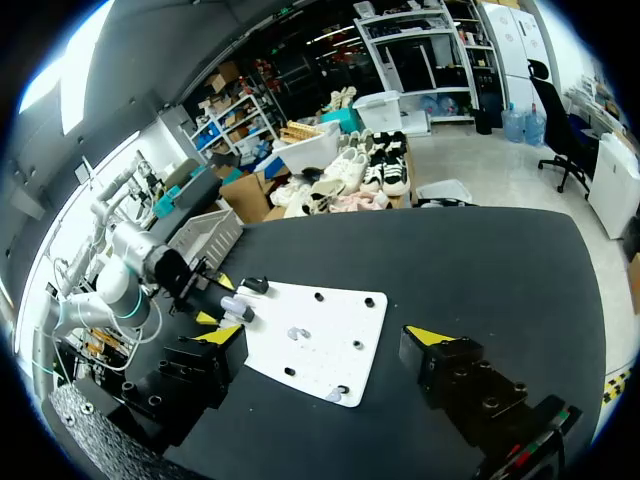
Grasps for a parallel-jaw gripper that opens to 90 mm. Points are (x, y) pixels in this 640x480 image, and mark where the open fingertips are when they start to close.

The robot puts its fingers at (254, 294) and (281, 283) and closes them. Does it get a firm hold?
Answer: No

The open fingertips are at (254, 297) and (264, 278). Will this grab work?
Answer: Yes

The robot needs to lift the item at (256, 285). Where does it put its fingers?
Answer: [[251, 300], [264, 275]]

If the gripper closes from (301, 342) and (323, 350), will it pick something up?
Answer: No

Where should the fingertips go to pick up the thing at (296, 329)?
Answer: [[292, 353], [309, 319]]

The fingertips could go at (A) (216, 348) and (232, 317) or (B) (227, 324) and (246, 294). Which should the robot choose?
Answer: B

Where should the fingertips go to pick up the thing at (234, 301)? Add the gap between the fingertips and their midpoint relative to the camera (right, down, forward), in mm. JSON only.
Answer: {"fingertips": [[235, 323], [247, 301]], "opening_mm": 46, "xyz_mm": [-144, 106, 336]}

